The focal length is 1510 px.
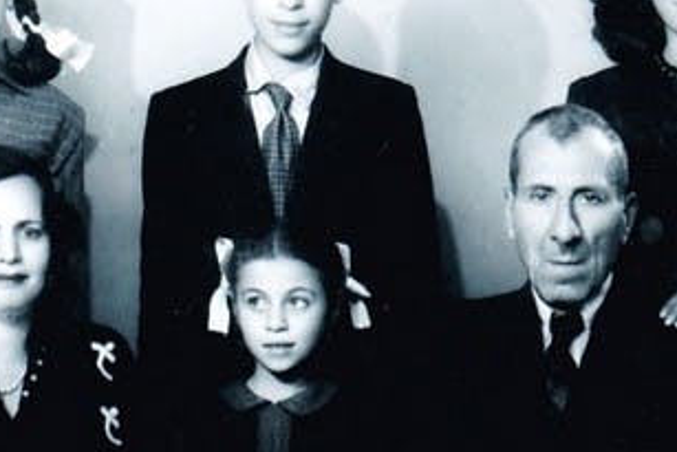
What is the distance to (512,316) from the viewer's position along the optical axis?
4.65 feet

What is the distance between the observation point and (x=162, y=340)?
4.88ft

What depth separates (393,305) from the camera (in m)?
1.51

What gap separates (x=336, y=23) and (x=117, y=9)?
0.24 m

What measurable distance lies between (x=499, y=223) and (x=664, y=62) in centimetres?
25

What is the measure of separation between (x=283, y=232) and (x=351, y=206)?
15 cm

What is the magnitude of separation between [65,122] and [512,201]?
462mm

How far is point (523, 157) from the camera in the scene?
1.45 meters

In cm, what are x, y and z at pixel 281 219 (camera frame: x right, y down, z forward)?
(-6, -1, 152)

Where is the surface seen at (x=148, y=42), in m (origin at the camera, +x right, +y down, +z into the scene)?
(-0.21, -0.20, 1.66)

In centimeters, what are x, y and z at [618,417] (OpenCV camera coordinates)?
(25, 17, 138)

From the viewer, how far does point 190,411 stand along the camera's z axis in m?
1.37

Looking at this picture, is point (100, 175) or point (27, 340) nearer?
point (27, 340)

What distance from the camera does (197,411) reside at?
1.37 m

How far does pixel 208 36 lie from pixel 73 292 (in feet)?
1.04

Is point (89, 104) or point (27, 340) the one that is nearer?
point (27, 340)

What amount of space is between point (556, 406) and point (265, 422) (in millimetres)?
265

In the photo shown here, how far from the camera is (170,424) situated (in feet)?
4.53

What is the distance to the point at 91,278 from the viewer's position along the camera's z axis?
1.64 meters

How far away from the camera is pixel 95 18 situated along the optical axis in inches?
64.8

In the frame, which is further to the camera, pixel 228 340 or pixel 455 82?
pixel 455 82
